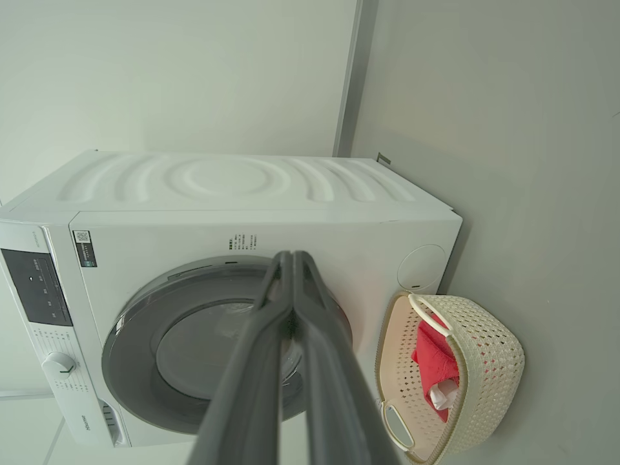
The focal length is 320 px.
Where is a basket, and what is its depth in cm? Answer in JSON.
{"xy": [478, 401], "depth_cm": 43.2}
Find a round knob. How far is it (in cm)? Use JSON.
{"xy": [59, 363], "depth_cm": 52.5}
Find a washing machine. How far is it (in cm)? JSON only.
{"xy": [139, 239], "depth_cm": 46.2}
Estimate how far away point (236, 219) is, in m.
0.47
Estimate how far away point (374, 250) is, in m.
0.53
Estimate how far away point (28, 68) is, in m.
0.85
